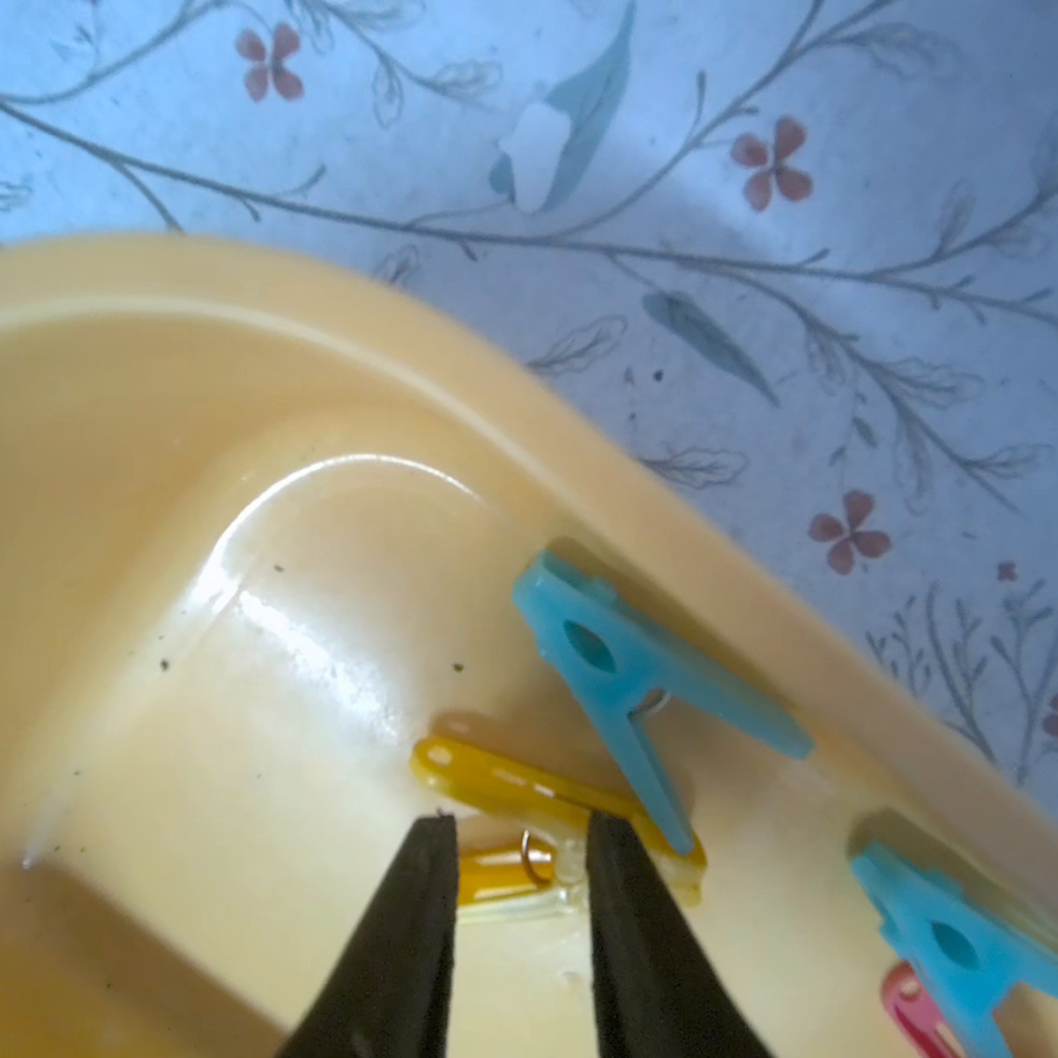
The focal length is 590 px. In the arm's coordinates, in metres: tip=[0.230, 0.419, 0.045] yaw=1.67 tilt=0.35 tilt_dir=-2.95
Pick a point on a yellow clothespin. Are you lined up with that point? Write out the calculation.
Yellow clothespin: at (523, 879)
Where the gripper would land: (526, 789)
Gap right in the image ≈ -0.001 m
Gap up in the image ≈ -0.019 m
Image right, in the arm's axes = (cos(yaw), sin(yaw)) = (cos(1.67), sin(1.67)) = (-0.099, 0.995)
Image up, in the arm's axes = (-sin(yaw), cos(yaw)) = (-0.995, -0.099)
Move = gap right × image right + gap up × image up = -0.001 × (-0.099, 0.995) + (-0.019) × (-0.995, -0.099) = (0.019, 0.001) m
Goal = tip + move = (0.230, 0.419) + (0.019, 0.001) = (0.249, 0.420) m
Distance to move = √(0.019² + 0.001²) = 0.019 m
Lined up (within 0.02 m)? 0.019 < 0.02, so yes
